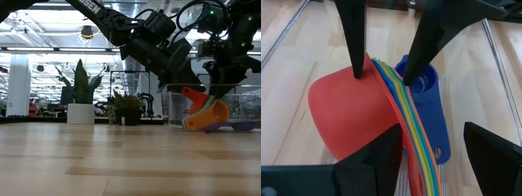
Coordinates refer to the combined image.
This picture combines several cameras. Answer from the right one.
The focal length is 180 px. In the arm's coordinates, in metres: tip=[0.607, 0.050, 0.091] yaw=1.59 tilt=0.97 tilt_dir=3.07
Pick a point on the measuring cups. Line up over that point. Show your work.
Measuring cups: pixel (350, 114)
Going straight down, the gripper lands at: (416, 167)
Gap right in the picture ≈ -0.054 m
Gap up in the picture ≈ 0.012 m
Picture right, in the arm's axes = (cos(yaw), sin(yaw)) = (cos(1.59), sin(1.59)) = (-0.019, 1.000)
Picture up, in the arm's axes = (-sin(yaw), cos(yaw)) = (-1.000, -0.019)
Move = gap right × picture right + gap up × picture up = -0.054 × (-0.019, 1.000) + 0.012 × (-1.000, -0.019) = (-0.011, -0.054) m
Goal = tip + move = (0.607, 0.050) + (-0.011, -0.054) = (0.596, -0.004) m
Distance to move = √((-0.011)² + (-0.054)²) = 0.055 m
Already lined up (within 0.02 m)? 0.055 ≥ 0.02, so no
